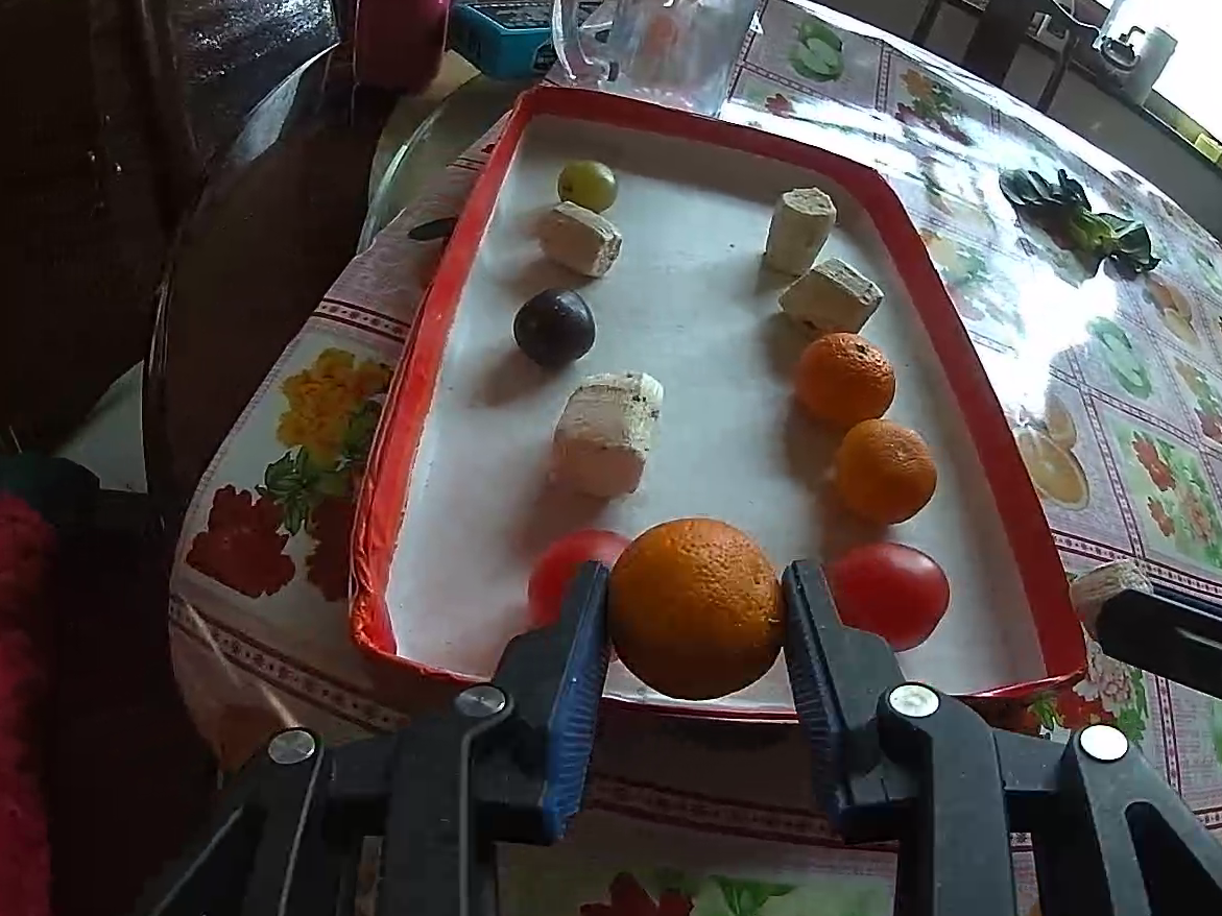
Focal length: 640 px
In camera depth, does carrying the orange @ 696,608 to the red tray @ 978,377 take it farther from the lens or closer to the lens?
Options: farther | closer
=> farther
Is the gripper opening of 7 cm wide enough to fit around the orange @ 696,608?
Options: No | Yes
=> Yes
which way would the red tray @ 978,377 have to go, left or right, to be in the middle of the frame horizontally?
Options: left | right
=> left
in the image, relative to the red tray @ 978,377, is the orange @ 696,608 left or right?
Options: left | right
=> left
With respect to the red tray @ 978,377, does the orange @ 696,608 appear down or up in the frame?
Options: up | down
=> down
